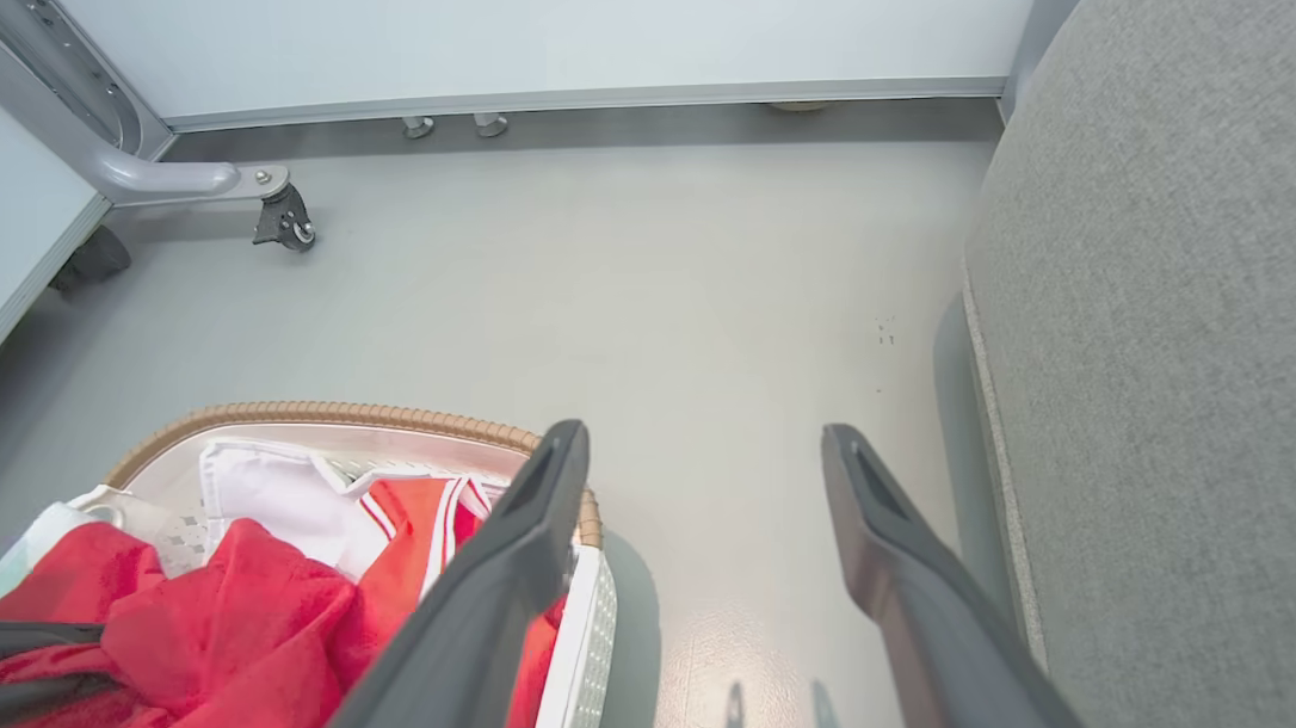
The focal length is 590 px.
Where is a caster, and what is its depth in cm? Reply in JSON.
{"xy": [287, 229], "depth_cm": 59.7}
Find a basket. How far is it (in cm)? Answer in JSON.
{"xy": [366, 436], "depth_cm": 33.6}
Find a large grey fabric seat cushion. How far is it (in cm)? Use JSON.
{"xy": [1204, 295], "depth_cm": 17.0}
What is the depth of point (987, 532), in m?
0.397
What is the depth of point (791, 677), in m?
0.365
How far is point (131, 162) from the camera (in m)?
0.578
